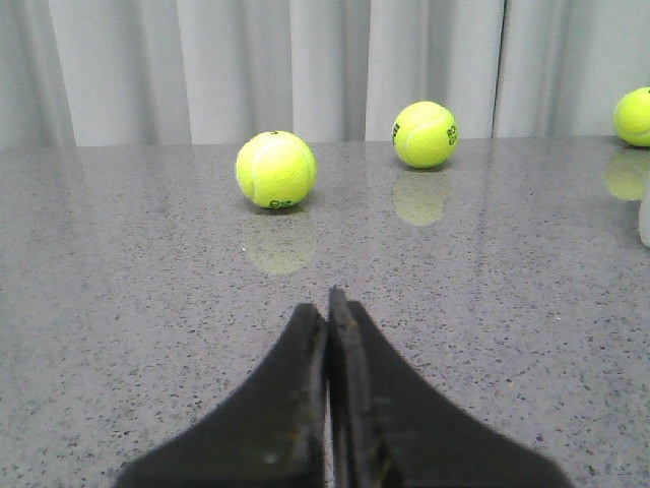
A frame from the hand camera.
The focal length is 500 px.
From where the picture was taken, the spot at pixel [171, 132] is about 26.9 in away.
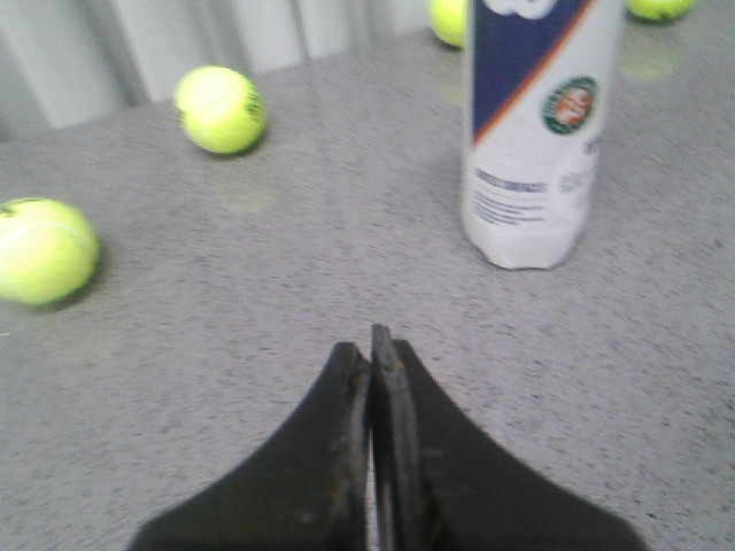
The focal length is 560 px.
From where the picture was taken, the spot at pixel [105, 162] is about 19.6 in away.
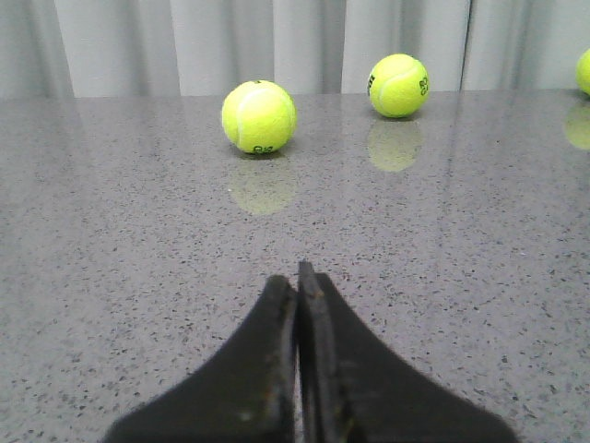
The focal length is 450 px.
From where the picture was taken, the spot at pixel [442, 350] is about 7.9 in away.
